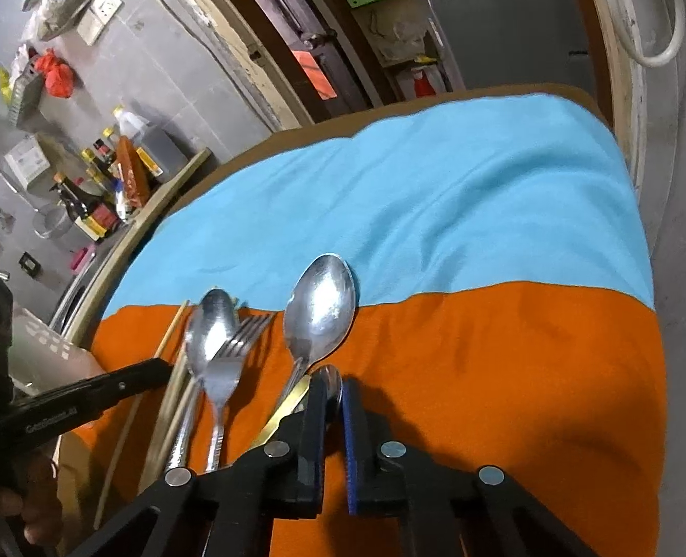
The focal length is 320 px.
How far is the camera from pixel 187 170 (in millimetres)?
652

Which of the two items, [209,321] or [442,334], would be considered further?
[209,321]

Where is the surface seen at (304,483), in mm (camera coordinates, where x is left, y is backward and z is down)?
(9, -66, 51)

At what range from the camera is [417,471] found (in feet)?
0.22

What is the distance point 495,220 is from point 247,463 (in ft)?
0.48

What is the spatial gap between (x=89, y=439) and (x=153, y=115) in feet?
2.51

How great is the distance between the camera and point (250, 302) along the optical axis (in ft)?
0.65

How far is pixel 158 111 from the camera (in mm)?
618

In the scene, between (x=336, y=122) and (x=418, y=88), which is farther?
(x=418, y=88)

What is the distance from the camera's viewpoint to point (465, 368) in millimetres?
113

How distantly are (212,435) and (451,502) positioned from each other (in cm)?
12.9

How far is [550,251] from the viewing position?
123mm

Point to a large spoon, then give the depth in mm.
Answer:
(322,312), 159 mm

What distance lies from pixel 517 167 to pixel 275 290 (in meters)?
0.16

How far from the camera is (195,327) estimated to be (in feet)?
0.59

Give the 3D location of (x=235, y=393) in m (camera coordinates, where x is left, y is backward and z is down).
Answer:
(0.057, -0.153, 0.061)

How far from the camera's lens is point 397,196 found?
0.18 metres

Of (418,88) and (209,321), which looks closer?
(209,321)
